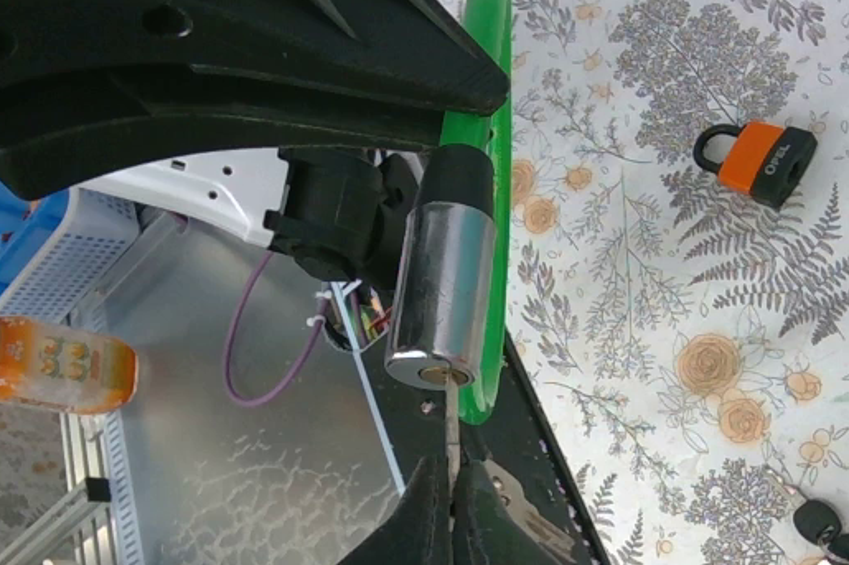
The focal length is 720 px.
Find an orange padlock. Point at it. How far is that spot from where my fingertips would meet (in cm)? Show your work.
Where the fingertips would meet: at (456, 471), depth ≈ 14.9 cm
Orange padlock: at (757, 160), depth ≈ 43.0 cm
Forward = object depth − fingertip depth = 43.0 − 14.9 = 28.1 cm
Right of the fingertips ≈ 18.1 cm
Down from the fingertips ≈ -15.4 cm
Total distance = √(forward² + right² + down²) = √(28.1² + 18.1² + (-15.4)²) = 36.8 cm
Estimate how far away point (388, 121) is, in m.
0.18
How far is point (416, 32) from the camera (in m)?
0.17
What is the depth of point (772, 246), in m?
0.44
